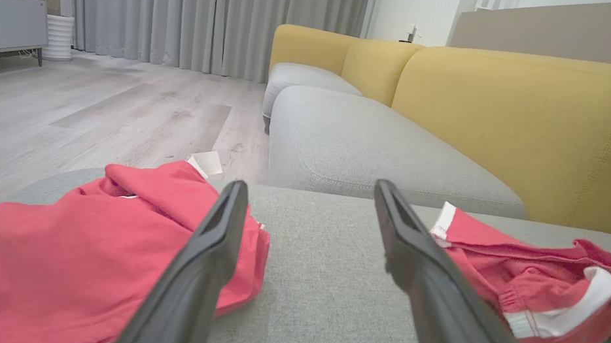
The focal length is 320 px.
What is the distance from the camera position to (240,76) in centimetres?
361.9

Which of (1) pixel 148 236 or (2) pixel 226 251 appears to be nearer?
(2) pixel 226 251

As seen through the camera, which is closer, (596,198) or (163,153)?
(596,198)

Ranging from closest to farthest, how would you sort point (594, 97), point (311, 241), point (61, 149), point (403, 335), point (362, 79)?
1. point (403, 335)
2. point (311, 241)
3. point (594, 97)
4. point (61, 149)
5. point (362, 79)

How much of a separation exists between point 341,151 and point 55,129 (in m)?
1.372

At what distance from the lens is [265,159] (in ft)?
5.000

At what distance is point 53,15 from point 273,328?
3.428 meters

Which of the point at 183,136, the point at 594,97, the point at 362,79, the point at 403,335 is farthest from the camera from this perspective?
the point at 362,79

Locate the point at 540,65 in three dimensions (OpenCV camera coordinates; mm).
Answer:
(653, -296, 854)

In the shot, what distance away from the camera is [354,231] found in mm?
371

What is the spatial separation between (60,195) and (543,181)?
92.9 cm

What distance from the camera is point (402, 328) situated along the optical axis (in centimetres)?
25.1

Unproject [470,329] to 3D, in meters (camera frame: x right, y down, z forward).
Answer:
(0.031, 0.030, 0.059)

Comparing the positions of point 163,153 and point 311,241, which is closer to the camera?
point 311,241

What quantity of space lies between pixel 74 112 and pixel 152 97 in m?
0.605

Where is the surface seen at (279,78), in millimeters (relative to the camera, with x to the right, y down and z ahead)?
(-152, -559, 1902)

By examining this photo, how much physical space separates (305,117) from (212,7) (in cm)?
295.9

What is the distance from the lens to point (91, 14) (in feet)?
10.470

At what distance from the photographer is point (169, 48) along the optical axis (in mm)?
3416

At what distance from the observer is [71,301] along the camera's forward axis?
0.641 feet

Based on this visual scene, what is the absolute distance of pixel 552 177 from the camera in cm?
72.4

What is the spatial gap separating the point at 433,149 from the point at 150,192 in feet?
2.608

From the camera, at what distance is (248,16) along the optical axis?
3.385 metres
